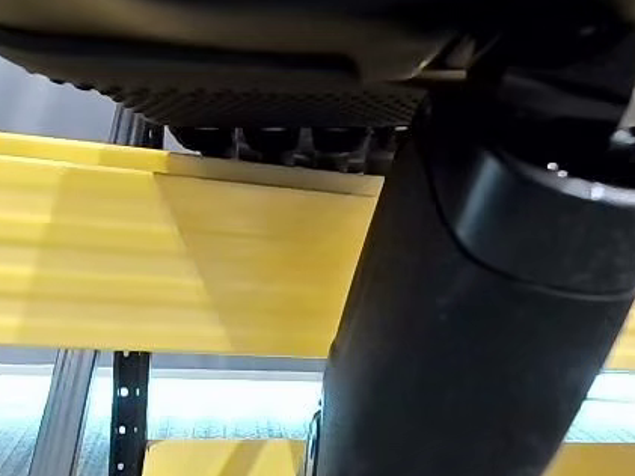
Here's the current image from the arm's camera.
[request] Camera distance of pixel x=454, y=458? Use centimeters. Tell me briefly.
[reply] Depth: 7.0 cm.
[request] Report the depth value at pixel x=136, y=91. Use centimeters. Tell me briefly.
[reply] 7.0 cm or so.
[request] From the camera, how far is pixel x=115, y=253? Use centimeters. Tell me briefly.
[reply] It's about 12.0 cm away.
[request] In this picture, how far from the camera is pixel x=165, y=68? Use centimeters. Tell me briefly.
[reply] Approximately 6.1 cm.
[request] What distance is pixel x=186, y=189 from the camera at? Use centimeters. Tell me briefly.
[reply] The camera is 11.8 cm from pixel x=186, y=189.
